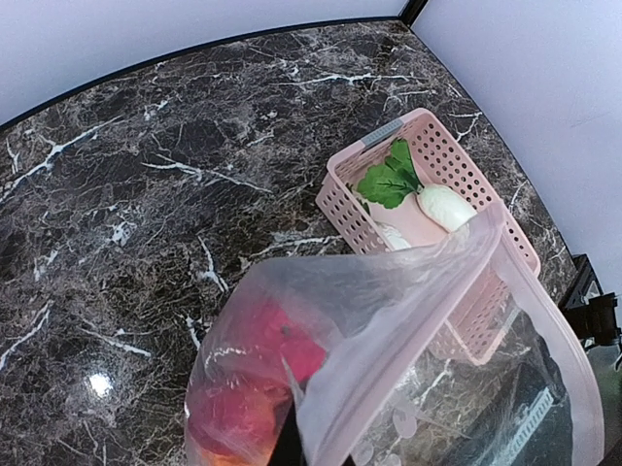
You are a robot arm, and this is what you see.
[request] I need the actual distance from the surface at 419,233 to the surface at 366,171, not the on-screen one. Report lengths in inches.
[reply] 4.5 in
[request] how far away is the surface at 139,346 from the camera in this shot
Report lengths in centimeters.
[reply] 31.5 cm
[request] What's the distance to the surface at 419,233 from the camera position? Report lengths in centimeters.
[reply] 45.1 cm
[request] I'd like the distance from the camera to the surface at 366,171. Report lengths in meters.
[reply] 0.456 m
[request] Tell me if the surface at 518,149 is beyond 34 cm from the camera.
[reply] yes
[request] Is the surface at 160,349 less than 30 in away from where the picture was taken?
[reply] yes
